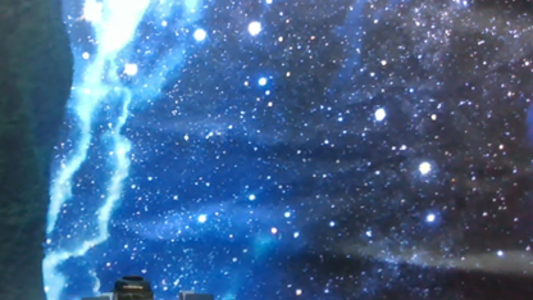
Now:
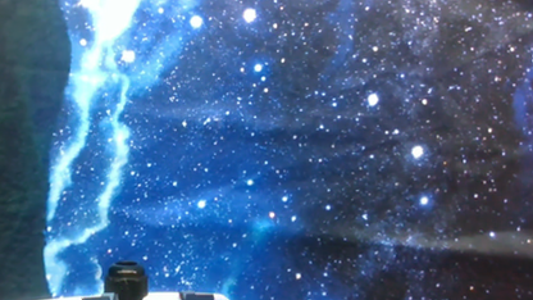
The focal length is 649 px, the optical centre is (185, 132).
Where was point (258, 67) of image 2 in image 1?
[262, 81]
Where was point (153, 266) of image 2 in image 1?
[151, 279]
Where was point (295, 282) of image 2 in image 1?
[295, 298]
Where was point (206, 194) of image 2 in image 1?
[207, 208]
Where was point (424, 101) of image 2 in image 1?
[433, 117]
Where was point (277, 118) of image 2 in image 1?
[281, 133]
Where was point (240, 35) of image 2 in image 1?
[244, 48]
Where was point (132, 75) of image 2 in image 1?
[134, 88]
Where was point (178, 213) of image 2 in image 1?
[178, 227]
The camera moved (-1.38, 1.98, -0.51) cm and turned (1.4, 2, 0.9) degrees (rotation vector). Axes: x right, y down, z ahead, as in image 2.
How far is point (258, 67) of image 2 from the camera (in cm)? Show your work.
Same point in image 1: (262, 81)
Lens distortion: small
With the camera's turn undone = (262, 81) rotated by (-1.4, -2, -0.9) degrees = (238, 96)
Disparity in y = 96 - 67 = 29 px
Pixels from centre = 96 - 132 = -36 px
Depth = (focal length × move down - pixels from centre × move ahead) / disparity = (649 × 1.98 - (-36) × (-0.51)) / 29 = (1285.02 - 18.36) / 29 = 1266.66 / 29 = 43.7 cm
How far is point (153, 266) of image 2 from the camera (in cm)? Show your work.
Same point in image 1: (151, 279)
Lens distortion: small
With the camera's turn undone = (151, 279) rotated by (-1.4, -2, -0.9) degrees = (130, 297)
Disparity in y = 297 - 266 = 31 px
Pixels from centre = 297 - 132 = 165 px
Depth = (focal length × move down - pixels from centre × move ahead) / disparity = (649 × 1.98 - 165 × (-0.51)) / 31 = (1285.02 - (-84.15)) / 31 = 1369.17 / 31 = 44.2 cm
